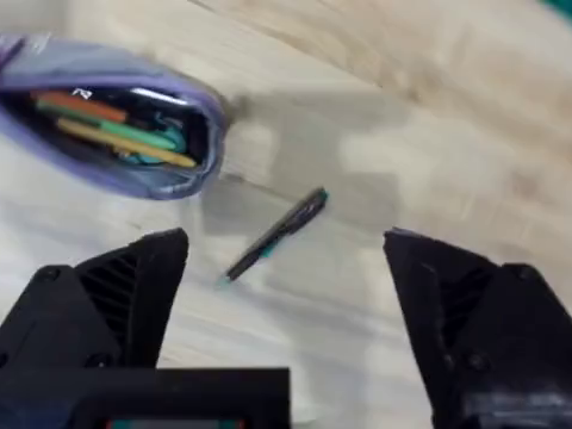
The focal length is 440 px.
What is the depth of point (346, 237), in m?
0.442
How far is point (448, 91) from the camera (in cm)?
42.5
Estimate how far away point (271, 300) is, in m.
0.447
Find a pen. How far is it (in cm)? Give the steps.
Pixel: (310, 206)
Edge pixels: (225, 279), (327, 192)
Apparent size = √((327 - 225)² + (279 - 192)²) = 134 px
Actual size ≈ 13.2 cm
Depth = focal length × actual size / apparent size = 440 × 13.2 / 134 = 43.3 cm
